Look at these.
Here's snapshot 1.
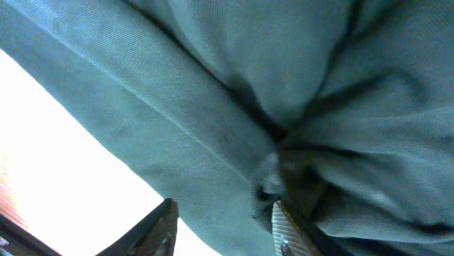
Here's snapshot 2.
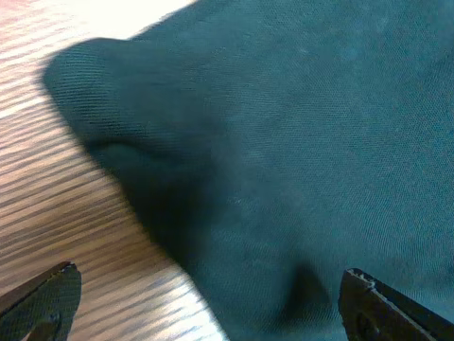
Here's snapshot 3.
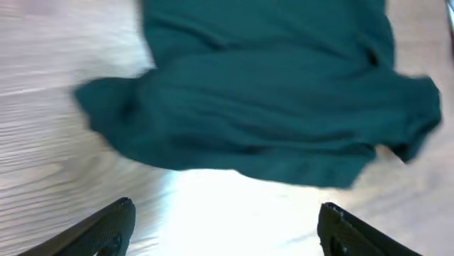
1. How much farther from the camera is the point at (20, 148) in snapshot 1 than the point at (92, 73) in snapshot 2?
0.117 meters
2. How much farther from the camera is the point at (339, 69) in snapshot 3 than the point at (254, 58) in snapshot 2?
0.249 meters
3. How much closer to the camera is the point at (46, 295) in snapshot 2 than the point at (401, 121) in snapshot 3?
0.340 meters
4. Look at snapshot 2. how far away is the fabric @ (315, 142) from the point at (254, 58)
approx. 0.045 meters
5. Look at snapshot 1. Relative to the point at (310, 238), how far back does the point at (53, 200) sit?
approx. 0.196 meters
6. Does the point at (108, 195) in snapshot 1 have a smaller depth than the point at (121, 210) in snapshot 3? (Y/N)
N
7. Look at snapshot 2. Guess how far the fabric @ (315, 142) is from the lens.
approx. 0.135 meters
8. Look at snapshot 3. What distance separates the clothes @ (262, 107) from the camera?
approx. 0.343 meters
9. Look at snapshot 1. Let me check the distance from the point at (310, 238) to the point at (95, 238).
approx. 0.285 meters
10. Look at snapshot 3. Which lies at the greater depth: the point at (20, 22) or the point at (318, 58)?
the point at (318, 58)
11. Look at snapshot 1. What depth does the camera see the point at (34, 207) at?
approx. 0.274 meters
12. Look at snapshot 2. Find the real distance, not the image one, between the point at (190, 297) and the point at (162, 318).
approx. 0.014 meters
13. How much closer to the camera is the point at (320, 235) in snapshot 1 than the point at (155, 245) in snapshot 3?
0.249 meters
